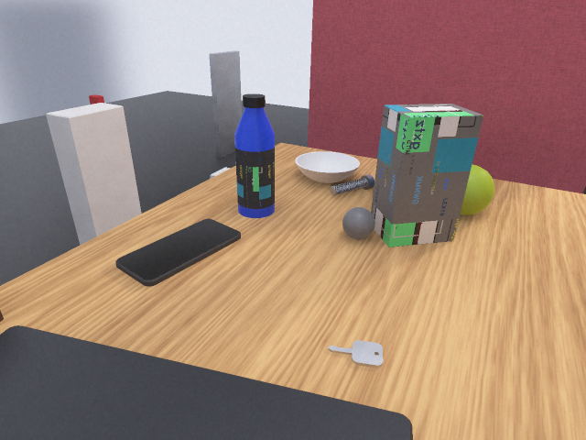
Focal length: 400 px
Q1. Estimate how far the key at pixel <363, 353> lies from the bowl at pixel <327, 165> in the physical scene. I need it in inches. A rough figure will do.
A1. roughly 18 inches

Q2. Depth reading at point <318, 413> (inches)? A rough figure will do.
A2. roughly 11 inches

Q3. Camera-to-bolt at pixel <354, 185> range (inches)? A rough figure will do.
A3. roughly 26 inches

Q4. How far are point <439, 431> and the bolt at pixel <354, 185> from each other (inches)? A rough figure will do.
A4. roughly 17 inches

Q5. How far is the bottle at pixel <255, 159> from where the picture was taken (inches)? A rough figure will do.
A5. roughly 21 inches

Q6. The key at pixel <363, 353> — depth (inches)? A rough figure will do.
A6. roughly 14 inches

